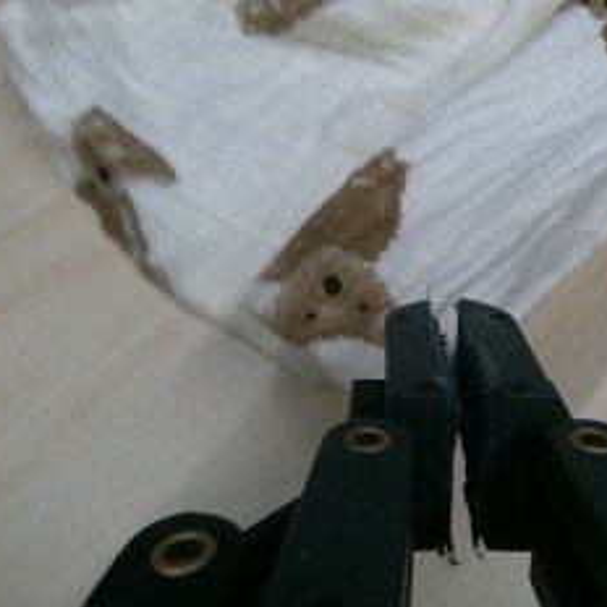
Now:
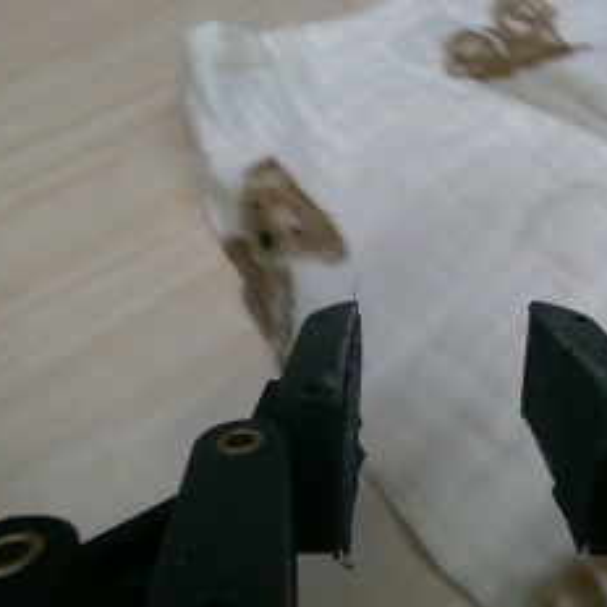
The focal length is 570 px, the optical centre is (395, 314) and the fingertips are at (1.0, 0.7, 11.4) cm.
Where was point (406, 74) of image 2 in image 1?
[207, 37]
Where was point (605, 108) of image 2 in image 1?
[373, 37]
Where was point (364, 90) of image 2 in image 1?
[174, 53]
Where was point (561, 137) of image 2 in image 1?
[343, 66]
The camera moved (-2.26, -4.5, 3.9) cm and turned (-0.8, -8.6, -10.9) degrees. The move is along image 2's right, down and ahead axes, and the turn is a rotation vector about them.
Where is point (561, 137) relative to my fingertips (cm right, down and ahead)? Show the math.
Same point in image 1: (343, 66)
Lens distortion: small
Without the rotation = (343, 66) rotated by (0.8, 8.6, 10.9) degrees = (477, 58)
Disparity in x = 477 - 561 = -84 px
Pixels from centre = 477 - 395 = 82 px
Depth = (focal length * move right - pixels from centre * move ahead) / disparity = (570 * (-2.26) - 82 * 3.9) / (-84) = (-1288.2 - 319.8) / (-84) = -1608 / (-84) = 19.1 cm
Right of the camera = (x - centre x) * depth / focal length = (561 - 395) * 19.1 / 570 = 5.6 cm
Down from the camera = (y - centre y) * depth / focal length = (137 - 314) * 19.1 / 570 = -5.9 cm
From the fingertips = (right, down, depth) - fingertips = (5.6, -5.9, 19.1) - (1.0, 0.7, 11.4) = (4.6, -6.6, 7.7) cm
Is that point where the fingertips would close? no
